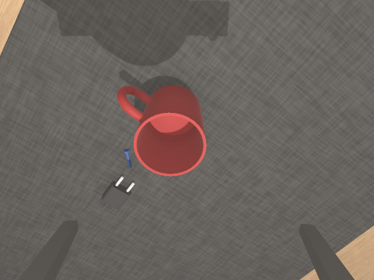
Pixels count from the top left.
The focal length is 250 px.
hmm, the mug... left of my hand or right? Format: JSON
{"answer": "left"}

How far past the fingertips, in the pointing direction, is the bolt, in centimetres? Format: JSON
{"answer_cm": 23.1}

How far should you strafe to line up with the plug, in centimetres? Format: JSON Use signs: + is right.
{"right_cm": -11.0}

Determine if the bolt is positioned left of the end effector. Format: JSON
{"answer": true}

